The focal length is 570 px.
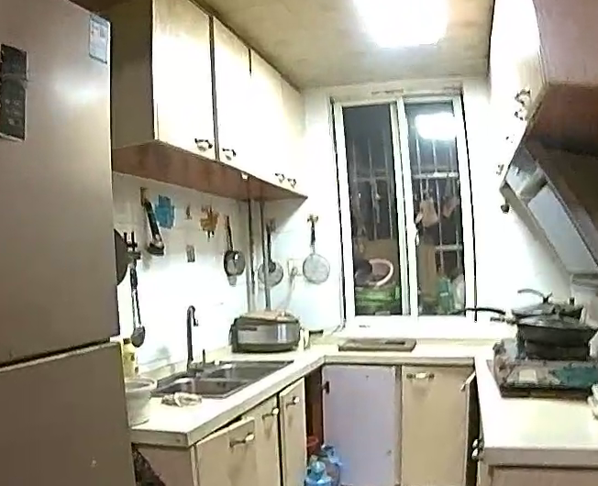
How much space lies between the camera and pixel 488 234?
3149 millimetres

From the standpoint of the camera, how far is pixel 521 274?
299.3cm

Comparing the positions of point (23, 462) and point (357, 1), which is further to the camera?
point (357, 1)

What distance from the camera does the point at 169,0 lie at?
1.89 meters

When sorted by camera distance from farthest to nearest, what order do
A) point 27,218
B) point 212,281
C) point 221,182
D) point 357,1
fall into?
point 212,281 → point 221,182 → point 357,1 → point 27,218

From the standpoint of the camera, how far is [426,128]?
3334mm

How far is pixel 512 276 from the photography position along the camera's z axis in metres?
3.04

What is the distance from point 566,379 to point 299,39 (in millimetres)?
1909

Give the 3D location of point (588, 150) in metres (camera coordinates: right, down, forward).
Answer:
(1.031, -0.383, 1.842)

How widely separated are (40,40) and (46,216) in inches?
13.34

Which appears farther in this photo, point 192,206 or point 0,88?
point 192,206

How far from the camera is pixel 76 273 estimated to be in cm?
99.3

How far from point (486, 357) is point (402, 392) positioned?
0.47 meters

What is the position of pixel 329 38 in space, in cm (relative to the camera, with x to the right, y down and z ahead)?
(16.0, -101.1, 265.3)

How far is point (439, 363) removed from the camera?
8.826 ft

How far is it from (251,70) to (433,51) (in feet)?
3.08

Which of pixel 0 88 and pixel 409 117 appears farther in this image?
pixel 409 117

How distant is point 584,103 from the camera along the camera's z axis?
1371 mm

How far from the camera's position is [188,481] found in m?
1.47

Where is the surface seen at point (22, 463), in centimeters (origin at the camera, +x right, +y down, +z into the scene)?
(-45.8, 34.6, 79.9)

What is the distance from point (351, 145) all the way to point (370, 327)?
111.4cm

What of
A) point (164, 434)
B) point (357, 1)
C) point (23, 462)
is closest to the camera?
point (23, 462)

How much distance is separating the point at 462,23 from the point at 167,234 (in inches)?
65.99
